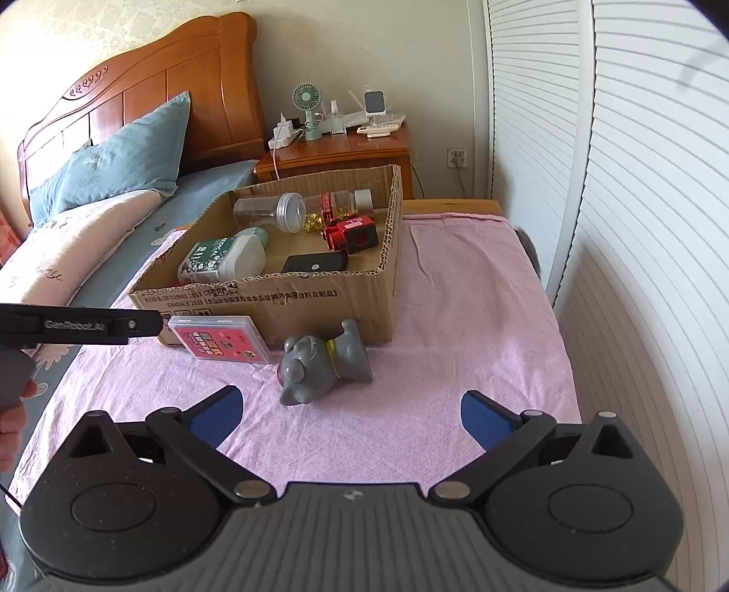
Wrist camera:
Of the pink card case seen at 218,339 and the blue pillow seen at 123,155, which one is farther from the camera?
My answer is the blue pillow.
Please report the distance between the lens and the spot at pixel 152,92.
Close to 38.1 inches.
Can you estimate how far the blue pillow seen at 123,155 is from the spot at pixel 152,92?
About 13.1 inches apart.
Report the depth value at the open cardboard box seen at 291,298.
Approximately 10.2 inches.
